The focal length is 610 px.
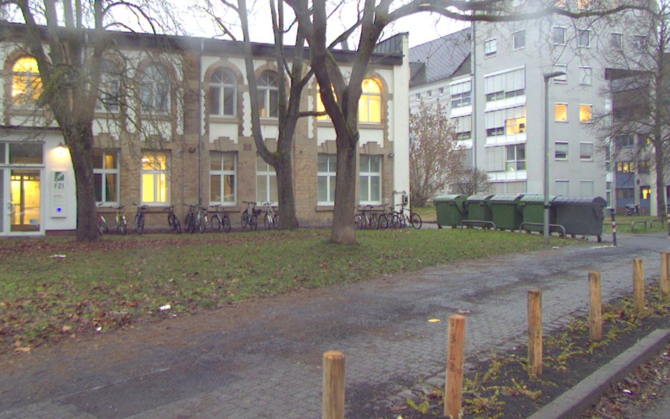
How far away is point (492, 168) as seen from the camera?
5694 cm

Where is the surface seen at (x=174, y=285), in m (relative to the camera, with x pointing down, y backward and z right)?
(1.05, -8.48, -2.28)

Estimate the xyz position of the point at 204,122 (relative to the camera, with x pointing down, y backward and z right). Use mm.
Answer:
(-3493, -24877, -5429)

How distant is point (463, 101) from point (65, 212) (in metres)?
45.9

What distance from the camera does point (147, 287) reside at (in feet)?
26.4

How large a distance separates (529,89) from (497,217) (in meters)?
32.7

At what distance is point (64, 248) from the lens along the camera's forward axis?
1400 cm

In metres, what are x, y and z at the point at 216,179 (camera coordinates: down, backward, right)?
(-1.42, -29.09, -5.74)

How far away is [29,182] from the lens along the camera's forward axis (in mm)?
28488

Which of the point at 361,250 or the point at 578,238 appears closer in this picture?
the point at 361,250

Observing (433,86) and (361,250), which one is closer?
(361,250)

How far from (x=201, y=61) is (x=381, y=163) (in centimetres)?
951

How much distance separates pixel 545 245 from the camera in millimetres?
16506

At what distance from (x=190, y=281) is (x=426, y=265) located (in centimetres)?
446

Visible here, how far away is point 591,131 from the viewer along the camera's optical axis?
54.3m

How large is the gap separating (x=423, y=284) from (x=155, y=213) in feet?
55.9

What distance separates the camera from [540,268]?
1125cm

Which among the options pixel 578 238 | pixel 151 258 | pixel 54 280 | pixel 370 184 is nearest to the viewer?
pixel 54 280

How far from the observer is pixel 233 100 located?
25.9m

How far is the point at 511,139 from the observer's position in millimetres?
55046

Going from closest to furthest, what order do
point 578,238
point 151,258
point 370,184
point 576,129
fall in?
point 151,258, point 578,238, point 370,184, point 576,129

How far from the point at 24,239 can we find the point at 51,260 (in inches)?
245

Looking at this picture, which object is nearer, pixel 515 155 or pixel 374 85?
pixel 374 85
